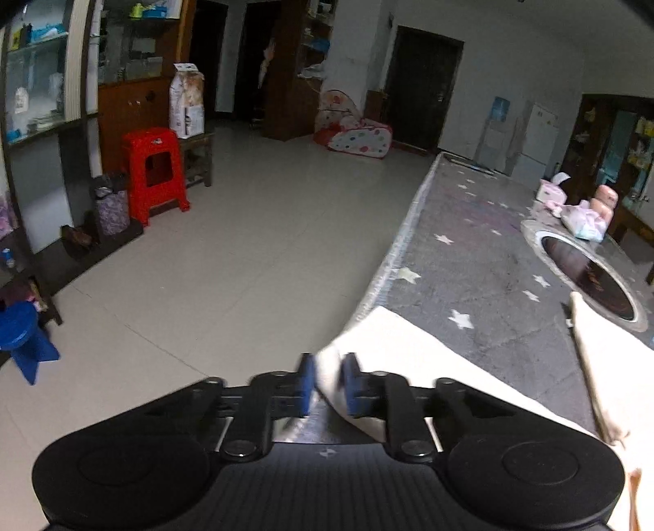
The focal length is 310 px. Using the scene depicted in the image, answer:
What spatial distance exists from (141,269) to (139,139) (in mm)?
676

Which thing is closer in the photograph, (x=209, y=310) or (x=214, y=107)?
(x=209, y=310)

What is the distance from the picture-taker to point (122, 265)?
117.3cm

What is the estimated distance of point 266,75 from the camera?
292.8cm

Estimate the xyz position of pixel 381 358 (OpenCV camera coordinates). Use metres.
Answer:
(0.031, 0.042, 0.173)

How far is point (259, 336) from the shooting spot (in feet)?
3.379

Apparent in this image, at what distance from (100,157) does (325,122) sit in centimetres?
308.0

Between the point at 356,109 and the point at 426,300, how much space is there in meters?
4.017

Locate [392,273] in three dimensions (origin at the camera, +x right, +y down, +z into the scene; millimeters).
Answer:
(56, -12, 264)

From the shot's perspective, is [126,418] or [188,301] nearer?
[126,418]

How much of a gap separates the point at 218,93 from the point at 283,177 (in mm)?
2946

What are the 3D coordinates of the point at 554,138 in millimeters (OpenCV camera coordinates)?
(3173, -2091, 3015)

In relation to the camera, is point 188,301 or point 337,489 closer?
point 337,489

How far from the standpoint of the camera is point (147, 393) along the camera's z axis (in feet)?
2.508

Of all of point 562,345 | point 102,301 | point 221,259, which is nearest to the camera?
point 562,345

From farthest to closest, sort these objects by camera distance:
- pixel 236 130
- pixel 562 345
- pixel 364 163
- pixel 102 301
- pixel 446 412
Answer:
pixel 236 130
pixel 364 163
pixel 102 301
pixel 562 345
pixel 446 412

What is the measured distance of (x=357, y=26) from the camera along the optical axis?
2.852 m

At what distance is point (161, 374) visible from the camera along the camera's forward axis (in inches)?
32.59

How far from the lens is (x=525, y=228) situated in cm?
46.2

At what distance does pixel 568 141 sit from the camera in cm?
310.6

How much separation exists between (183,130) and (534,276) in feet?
6.224

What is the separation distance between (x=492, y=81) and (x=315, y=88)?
265.9cm

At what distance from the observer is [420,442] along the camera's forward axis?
0.199 ft
